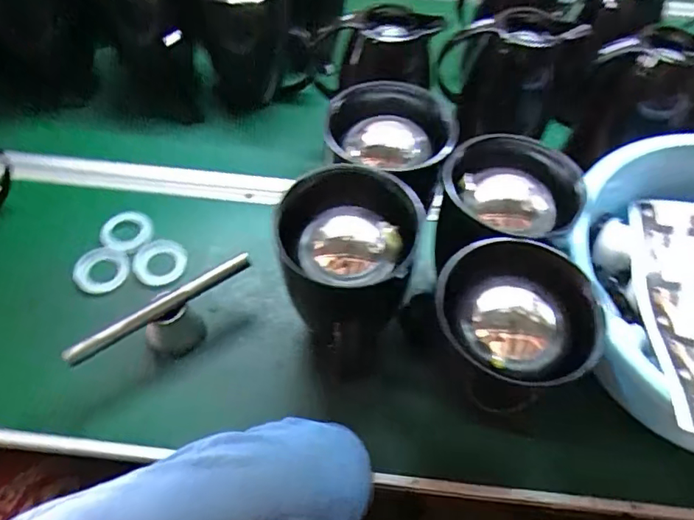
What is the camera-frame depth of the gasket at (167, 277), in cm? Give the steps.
Edges: (132, 263), (187, 263)
Actual size across the line of sight ~ 6.7 cm
Apparent size = 187 - 132 = 55 px
Focal length ~ 540 px
Depth = focal length * actual size / apparent size = 540 * 6.7 / 55 = 65.8 cm
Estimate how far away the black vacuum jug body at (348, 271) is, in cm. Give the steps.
Edges: (345, 164), (345, 379)
Actual size across the line of sight ~ 21.3 cm
Apparent size = 379 - 164 = 215 px
Depth = focal length * actual size / apparent size = 540 * 21.3 / 215 = 53.5 cm
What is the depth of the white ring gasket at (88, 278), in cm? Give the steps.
Edges: (72, 271), (129, 271)
Actual size across the line of sight ~ 6.8 cm
Apparent size = 129 - 72 = 57 px
Depth = focal length * actual size / apparent size = 540 * 6.8 / 57 = 64.4 cm
